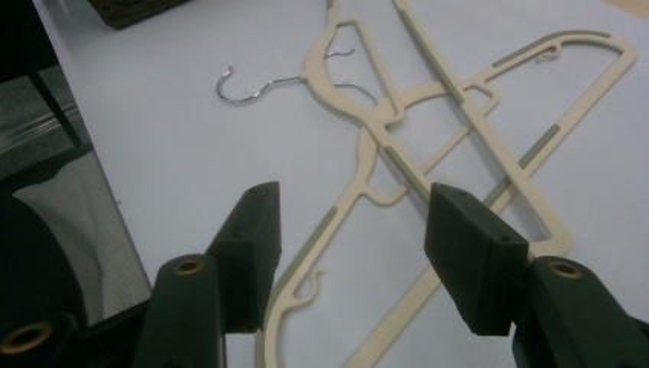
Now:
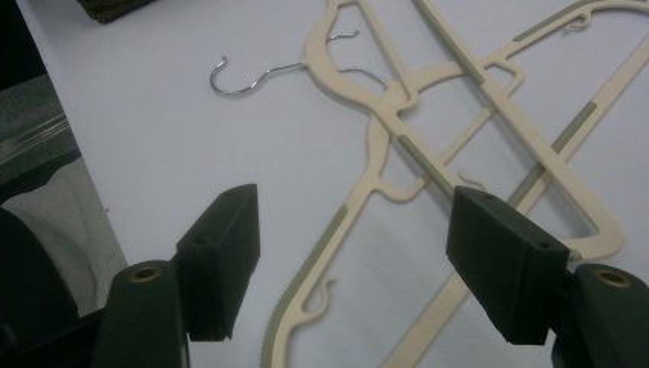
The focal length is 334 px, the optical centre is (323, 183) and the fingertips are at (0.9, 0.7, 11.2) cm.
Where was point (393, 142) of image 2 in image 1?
[380, 152]
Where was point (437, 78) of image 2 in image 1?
[422, 97]
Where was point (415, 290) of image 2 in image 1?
[393, 282]
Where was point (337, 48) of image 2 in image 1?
[334, 64]
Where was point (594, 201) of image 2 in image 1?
[551, 211]
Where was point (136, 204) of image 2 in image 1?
[147, 199]
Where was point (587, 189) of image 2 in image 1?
[545, 200]
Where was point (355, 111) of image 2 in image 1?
[348, 123]
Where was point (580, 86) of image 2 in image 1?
[547, 110]
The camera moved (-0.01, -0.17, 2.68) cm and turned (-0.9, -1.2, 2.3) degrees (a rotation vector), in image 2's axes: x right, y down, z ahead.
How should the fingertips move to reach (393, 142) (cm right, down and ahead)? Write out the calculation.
Same point in image 1: (380, 152)
Lens distortion: small
With the camera's turn undone = (380, 152) rotated by (0.9, 1.2, -2.3) degrees = (386, 144)
Shift in x = 386 - 393 = -7 px, too small to triangulate
Depth by eye ~ 23.3 cm
Right of the camera = (x - centre x) * depth / focal length = (393 - 323) * 23.3 / 334 = 4.9 cm
Down from the camera = (y - centre y) * depth / focal length = (142 - 183) * 23.3 / 334 = -2.9 cm
From the fingertips = (right, down, depth) - fingertips = (4.9, -2.9, 23.3) - (0.9, 0.7, 11.2) = (4.0, -3.6, 12.1) cm
If I closed now, would that point be between the fingertips? no
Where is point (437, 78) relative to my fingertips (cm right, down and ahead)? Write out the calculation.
Same point in image 1: (422, 97)
Lens distortion: small
With the camera's turn undone = (422, 97) rotated by (0.9, 1.2, -2.3) degrees = (426, 87)
Shift in x = 426 - 437 = -11 px
Pixels from centre = 426 - 323 = 103 px
Depth = (focal length * move right - pixels from centre * move ahead) / shift = (334 * (-0.01) - 103 * 2.68) / (-11) = (-3.34 - 276.04) / (-11) = -279.38 / (-11) = 25.4 cm
Right of the camera = (x - centre x) * depth / focal length = (437 - 323) * 25.4 / 334 = 8.7 cm
Down from the camera = (y - centre y) * depth / focal length = (78 - 183) * 25.4 / 334 = -8.0 cm
From the fingertips = (right, down, depth) - fingertips = (8.7, -8.0, 25.4) - (0.9, 0.7, 11.2) = (7.8, -8.7, 14.2) cm
If I closed now, would that point be between the fingertips? no
